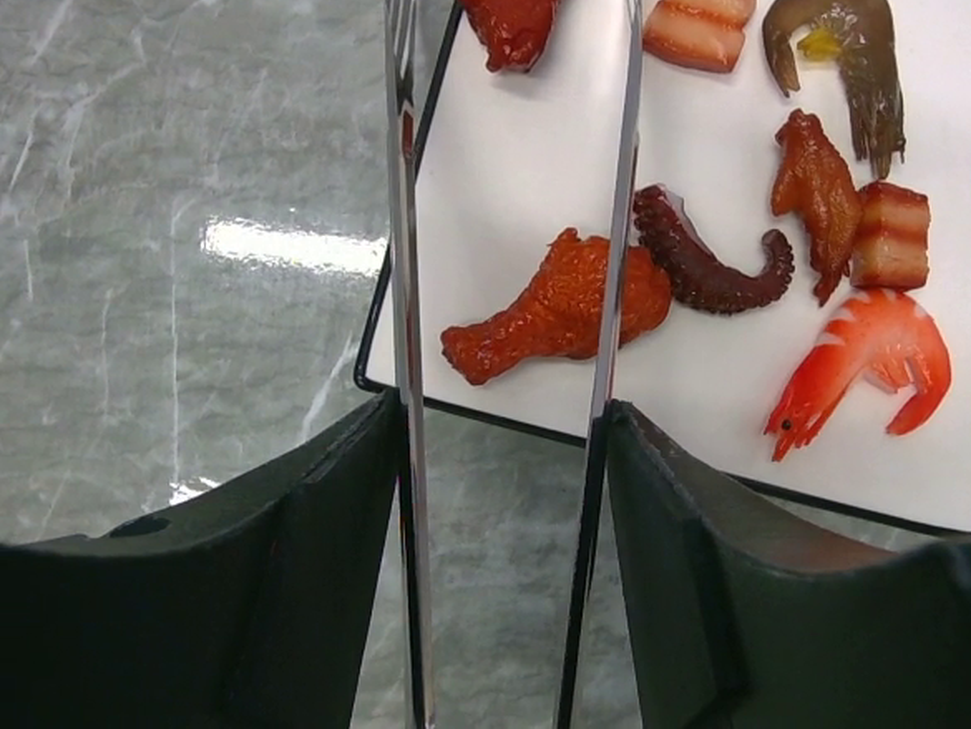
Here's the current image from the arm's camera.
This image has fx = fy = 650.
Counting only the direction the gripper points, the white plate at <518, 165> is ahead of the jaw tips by ten centimetres.
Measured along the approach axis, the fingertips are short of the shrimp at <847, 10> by fifteen centimetres.
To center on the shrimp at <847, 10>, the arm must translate right.
